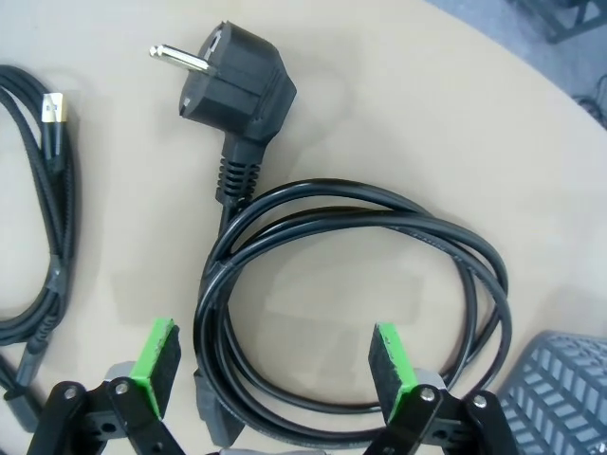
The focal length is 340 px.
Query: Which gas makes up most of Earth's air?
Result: Nitrogen.
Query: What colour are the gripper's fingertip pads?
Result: Bright green.
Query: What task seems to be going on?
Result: A gripper seems to be reaching for a coiled cable on a table.
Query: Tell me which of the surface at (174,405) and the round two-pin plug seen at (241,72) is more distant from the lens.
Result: surface at (174,405)
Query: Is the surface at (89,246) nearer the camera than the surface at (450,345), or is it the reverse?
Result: surface at (89,246)
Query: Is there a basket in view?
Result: Yes, at the lower right.
